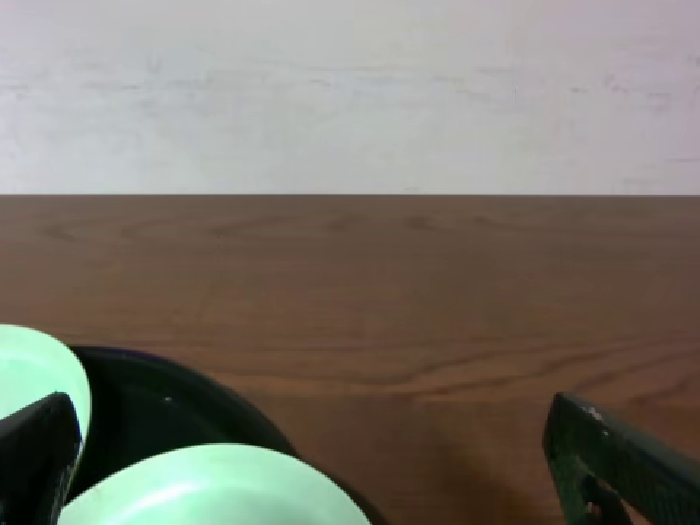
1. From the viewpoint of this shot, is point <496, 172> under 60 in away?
yes
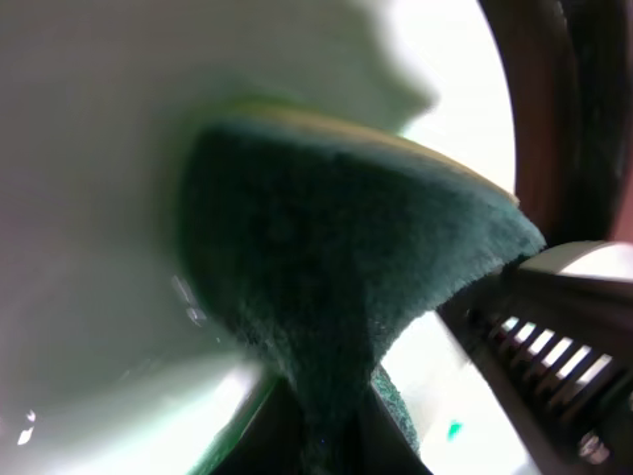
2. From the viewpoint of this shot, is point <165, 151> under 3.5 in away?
yes
